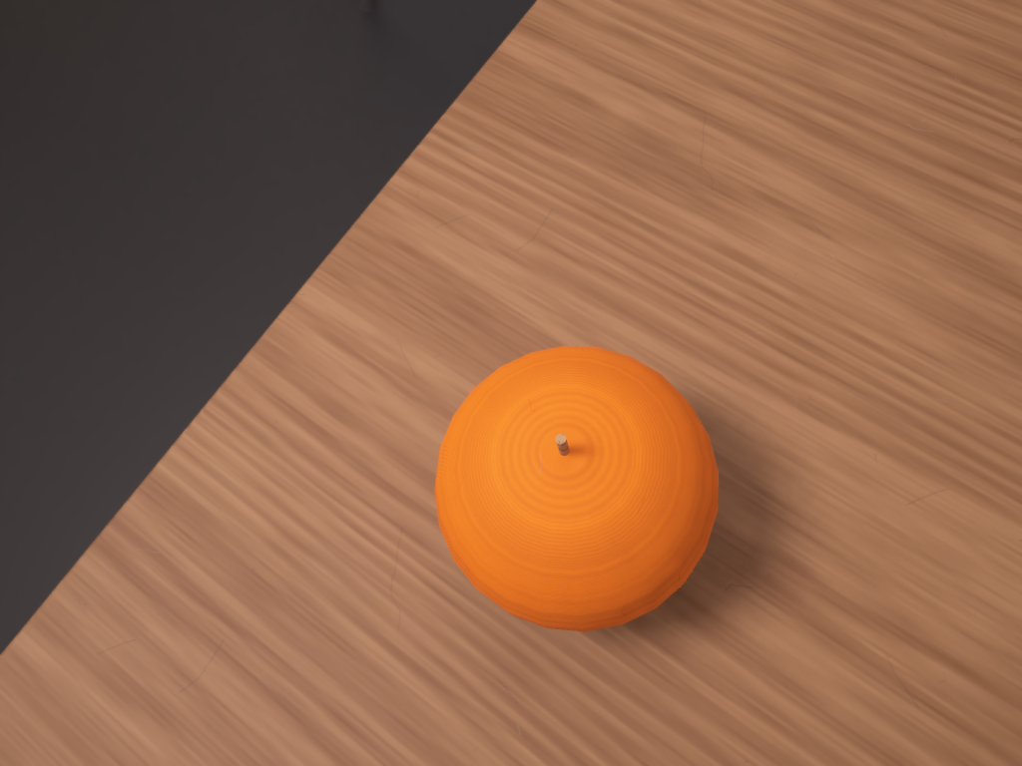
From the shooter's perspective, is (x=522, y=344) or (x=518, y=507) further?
(x=522, y=344)

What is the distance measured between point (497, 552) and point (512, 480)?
0.061ft

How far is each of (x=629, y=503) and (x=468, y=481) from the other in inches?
1.58

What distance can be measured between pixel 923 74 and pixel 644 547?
8.49 inches

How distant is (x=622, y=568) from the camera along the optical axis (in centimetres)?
21.2

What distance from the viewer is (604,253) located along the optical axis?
1.013 feet

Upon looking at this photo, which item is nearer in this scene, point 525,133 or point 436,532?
point 436,532

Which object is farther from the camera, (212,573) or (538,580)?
(212,573)

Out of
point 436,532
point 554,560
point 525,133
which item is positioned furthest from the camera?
point 525,133

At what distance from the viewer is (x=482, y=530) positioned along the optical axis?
218 millimetres

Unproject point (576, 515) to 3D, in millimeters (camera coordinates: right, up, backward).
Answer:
(15, -31, -209)

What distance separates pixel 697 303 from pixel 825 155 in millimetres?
73

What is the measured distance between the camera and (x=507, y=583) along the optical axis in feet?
0.72

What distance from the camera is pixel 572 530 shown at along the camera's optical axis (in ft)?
0.69

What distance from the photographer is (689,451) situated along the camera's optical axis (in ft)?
0.72

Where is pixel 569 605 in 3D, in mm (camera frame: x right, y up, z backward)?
(14, -55, -218)

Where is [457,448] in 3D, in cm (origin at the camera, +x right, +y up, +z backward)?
(-1.4, -1.7, -22.7)

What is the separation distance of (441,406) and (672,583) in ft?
0.35

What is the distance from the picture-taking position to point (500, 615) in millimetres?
271

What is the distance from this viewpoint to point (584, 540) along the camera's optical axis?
0.21 metres

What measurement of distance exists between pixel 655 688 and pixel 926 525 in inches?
3.71

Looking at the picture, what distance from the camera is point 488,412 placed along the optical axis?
0.23 meters

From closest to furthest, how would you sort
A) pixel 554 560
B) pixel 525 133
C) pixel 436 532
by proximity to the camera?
pixel 554 560, pixel 436 532, pixel 525 133
